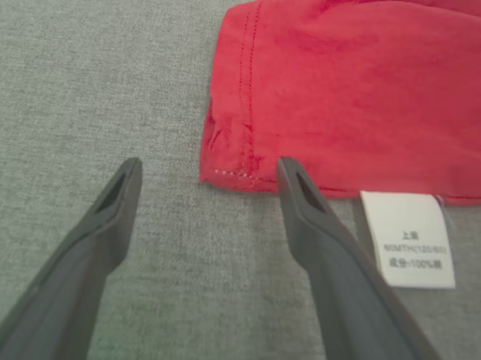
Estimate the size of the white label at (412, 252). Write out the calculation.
Actual size ≈ 3.2 cm
Opposite edges: (399, 193), (420, 287)
Apparent size = √((420 - 399)² + (287 - 193)²) = 96 px
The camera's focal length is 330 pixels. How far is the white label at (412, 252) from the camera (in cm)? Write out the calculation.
Depth = focal length × actual size / apparent size = 330 × 3.2 / 96 = 11.0 cm
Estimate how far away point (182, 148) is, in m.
0.13
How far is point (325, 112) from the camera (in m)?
0.14
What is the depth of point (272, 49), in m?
0.16
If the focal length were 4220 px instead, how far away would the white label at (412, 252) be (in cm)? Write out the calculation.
Depth = focal length × actual size / apparent size = 4220 × 3.2 / 96 = 140.7 cm
